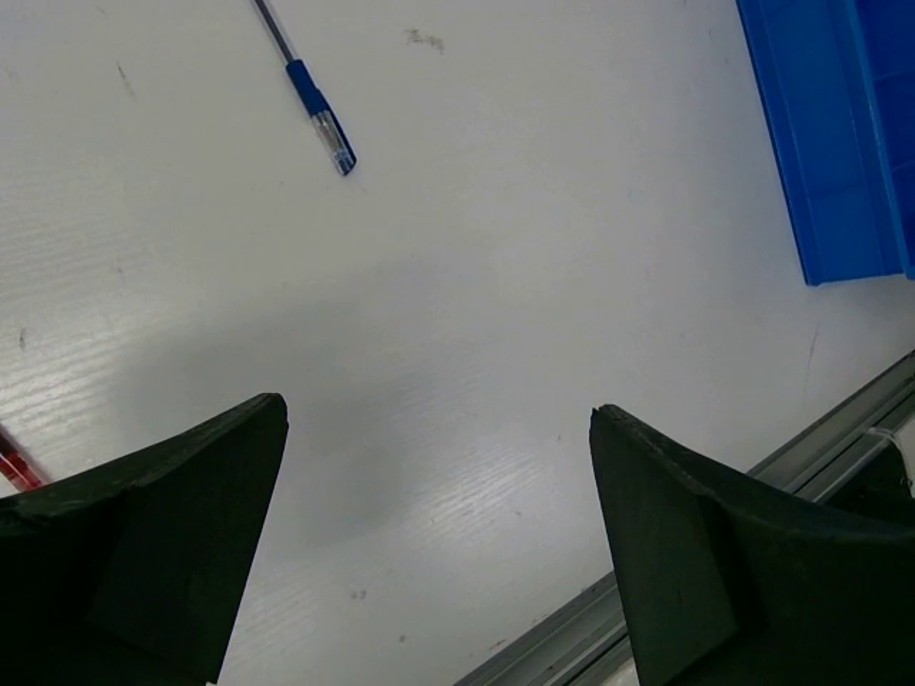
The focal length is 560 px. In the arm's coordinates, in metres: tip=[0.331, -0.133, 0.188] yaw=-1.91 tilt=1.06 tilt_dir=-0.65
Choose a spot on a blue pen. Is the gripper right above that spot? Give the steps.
Blue pen: pixel (325, 122)
Spot straight below the gripper: (292, 405)
Error right in the picture ≈ 0.010 m
Error up in the picture ≈ 0.158 m
Picture right, in the arm's axes = (cos(yaw), sin(yaw)) = (cos(-1.91), sin(-1.91)) = (-0.333, -0.943)
Picture up, in the arm's axes = (-sin(yaw), cos(yaw)) = (0.943, -0.333)
Move = error right × picture right + error up × picture up = 0.010 × (-0.333, -0.943) + 0.158 × (0.943, -0.333) = (0.146, -0.062) m
Goal = tip + move = (0.331, -0.133) + (0.146, -0.062) = (0.477, -0.195) m
Length of the move = √(0.146² + (-0.062)²) = 0.159 m
Lined up (within 0.02 m)? 0.159 ≥ 0.02, so no
